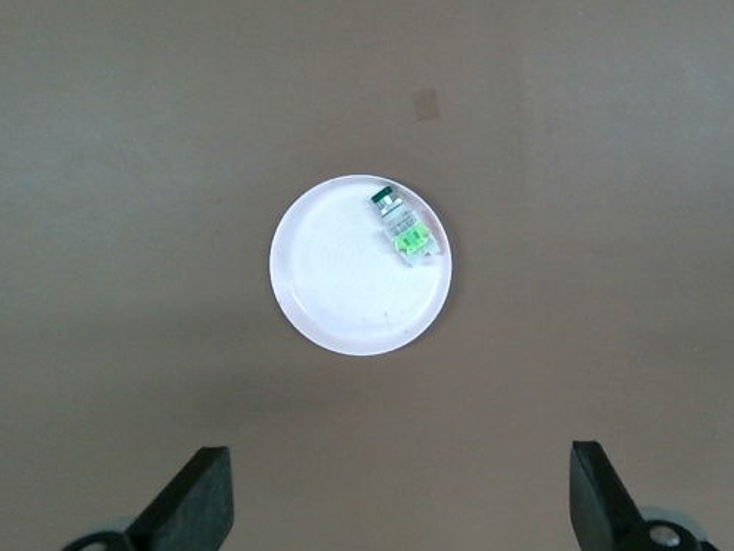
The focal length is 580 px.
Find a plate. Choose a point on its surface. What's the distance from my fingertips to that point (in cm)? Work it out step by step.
Where the fingertips would meet: pixel (405, 455), depth ≈ 16.4 cm
Plate: pixel (345, 288), depth ≈ 59.9 cm
Forward = object depth − fingertip depth = 59.9 − 16.4 = 43.5 cm
Right of the fingertips ≈ -9.0 cm
Down from the fingertips ≈ -1.1 cm
Straight-line distance = √(forward² + right² + down²) = √(43.5² + (-9.0)² + (-1.1)²) = 44.4 cm
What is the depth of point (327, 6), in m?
0.581
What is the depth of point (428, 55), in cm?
58.5
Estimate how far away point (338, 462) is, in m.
0.615
